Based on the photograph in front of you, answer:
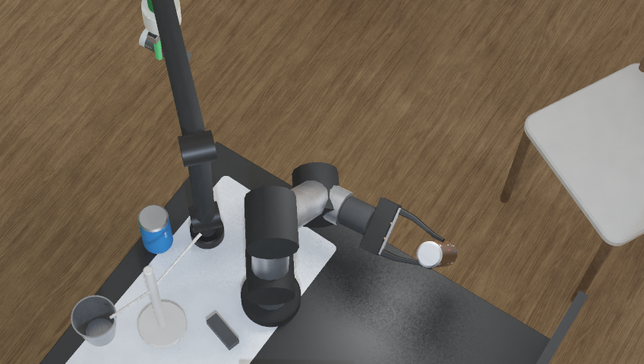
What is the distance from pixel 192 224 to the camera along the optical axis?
255.3 centimetres

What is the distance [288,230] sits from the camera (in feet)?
7.225

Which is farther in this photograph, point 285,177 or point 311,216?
point 285,177

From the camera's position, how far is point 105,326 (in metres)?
2.418

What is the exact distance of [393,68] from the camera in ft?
12.744

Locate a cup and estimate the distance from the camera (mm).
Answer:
(94, 320), 2424 mm

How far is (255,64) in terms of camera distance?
387.7cm

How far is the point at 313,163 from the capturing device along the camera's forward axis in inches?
98.71

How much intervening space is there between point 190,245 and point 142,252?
0.987ft

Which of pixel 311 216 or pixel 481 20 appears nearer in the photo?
pixel 311 216

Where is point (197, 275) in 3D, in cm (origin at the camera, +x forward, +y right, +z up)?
(261.9, -27.3, -20.5)

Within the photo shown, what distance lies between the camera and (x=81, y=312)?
237.5 cm

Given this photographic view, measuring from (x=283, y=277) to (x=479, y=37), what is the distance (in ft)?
5.839

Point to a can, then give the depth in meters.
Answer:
(437, 254), 2.364 meters

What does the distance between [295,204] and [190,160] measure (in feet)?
0.707

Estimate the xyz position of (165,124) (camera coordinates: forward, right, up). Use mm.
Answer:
(3767, -491, 180)

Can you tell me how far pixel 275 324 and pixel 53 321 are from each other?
1.133m

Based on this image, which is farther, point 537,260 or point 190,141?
point 537,260

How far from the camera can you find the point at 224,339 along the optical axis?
2532 mm
